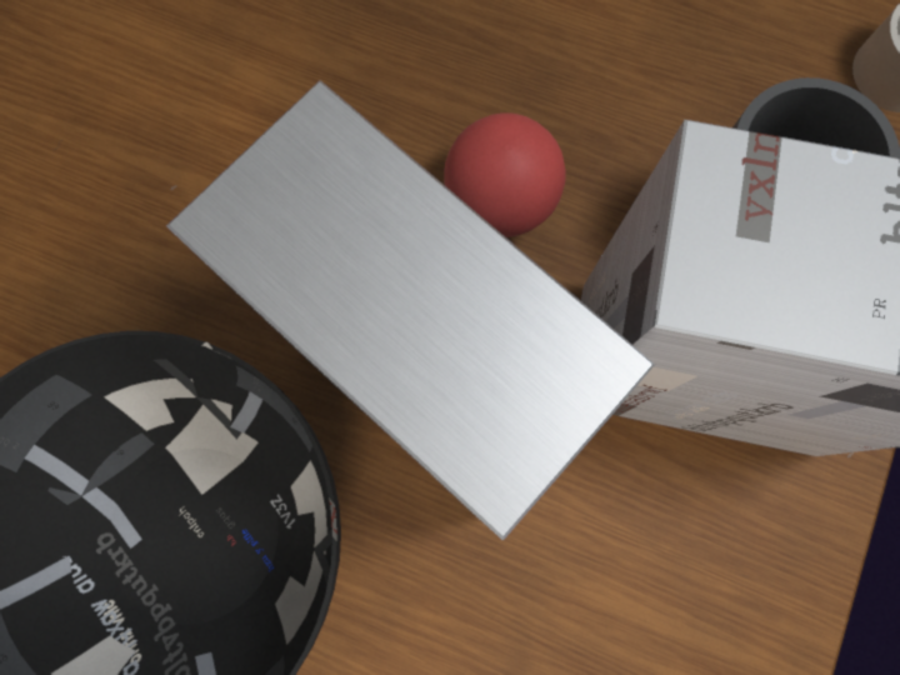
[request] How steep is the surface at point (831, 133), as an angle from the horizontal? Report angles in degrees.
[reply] 90
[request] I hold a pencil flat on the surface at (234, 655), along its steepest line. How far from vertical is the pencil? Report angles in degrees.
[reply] 40
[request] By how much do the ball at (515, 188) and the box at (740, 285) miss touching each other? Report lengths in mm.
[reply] 33
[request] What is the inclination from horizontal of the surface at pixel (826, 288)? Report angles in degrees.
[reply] 0
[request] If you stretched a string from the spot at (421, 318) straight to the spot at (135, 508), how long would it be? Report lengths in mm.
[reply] 220
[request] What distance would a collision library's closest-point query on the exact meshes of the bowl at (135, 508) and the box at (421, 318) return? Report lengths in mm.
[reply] 15
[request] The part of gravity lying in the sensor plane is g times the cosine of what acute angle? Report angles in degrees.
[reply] 78
